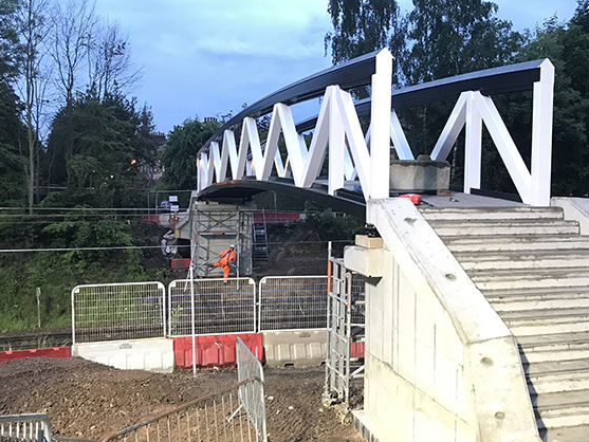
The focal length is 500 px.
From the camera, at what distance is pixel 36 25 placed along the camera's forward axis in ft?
88.4

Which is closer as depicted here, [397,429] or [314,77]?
[397,429]

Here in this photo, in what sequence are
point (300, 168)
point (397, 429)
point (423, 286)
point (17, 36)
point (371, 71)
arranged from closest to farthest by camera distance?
point (423, 286) < point (397, 429) < point (371, 71) < point (300, 168) < point (17, 36)

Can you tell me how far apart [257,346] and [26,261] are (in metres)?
16.1

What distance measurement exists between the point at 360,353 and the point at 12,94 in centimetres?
2421

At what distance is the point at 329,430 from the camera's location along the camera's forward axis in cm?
744

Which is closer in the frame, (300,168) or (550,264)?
(550,264)

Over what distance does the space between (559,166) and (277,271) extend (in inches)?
676

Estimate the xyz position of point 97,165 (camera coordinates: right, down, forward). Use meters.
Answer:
(-11.00, -3.11, 28.70)

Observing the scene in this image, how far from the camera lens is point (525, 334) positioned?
5.04 metres

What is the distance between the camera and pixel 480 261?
5.88 meters

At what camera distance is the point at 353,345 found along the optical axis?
12071mm

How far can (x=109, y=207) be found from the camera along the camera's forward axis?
2918cm

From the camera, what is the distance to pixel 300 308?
1268 cm

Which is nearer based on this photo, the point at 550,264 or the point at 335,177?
the point at 550,264

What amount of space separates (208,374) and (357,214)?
5880 millimetres

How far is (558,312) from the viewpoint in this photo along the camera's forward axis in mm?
5363

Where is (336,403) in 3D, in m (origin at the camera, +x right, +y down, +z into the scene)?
(0.75, 3.20, 8.64)

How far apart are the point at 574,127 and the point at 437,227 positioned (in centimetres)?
2241

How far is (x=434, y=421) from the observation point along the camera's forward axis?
4854mm

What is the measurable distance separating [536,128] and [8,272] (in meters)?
20.3

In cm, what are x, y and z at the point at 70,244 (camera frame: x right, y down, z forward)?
(-1125, 121, 2578)

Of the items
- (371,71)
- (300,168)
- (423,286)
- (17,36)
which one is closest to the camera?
(423,286)
